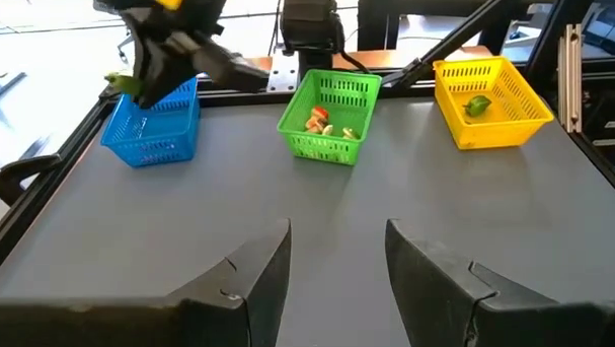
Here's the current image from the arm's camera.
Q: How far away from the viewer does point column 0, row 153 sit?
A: around 1873mm
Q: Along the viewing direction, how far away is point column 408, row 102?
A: around 532mm
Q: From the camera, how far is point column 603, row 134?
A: around 568mm
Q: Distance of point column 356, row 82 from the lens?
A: around 491mm
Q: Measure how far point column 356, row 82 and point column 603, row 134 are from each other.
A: around 462mm
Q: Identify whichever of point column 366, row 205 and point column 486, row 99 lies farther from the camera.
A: point column 486, row 99
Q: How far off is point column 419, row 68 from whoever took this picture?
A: around 513mm
